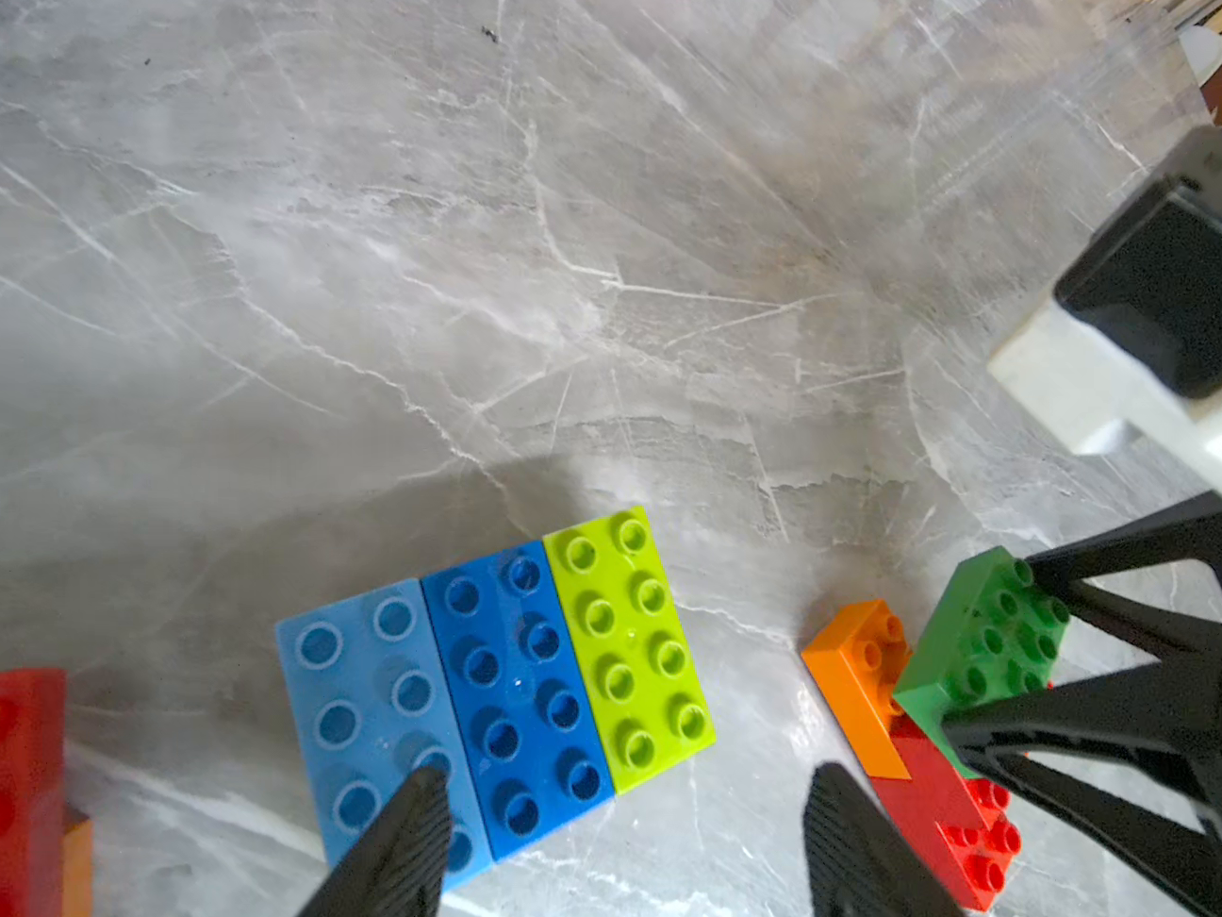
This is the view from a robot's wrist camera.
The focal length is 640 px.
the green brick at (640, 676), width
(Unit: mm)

Approx. 30 millimeters

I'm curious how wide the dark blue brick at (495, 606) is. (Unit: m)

Approx. 0.031 meters

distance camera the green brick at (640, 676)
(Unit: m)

Approx. 0.168 meters

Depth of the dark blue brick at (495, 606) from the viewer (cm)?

Approx. 15.8 centimeters

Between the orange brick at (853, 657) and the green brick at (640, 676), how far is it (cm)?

Approx. 9.0 centimeters

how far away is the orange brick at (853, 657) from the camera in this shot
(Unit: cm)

Approx. 21.8 centimeters

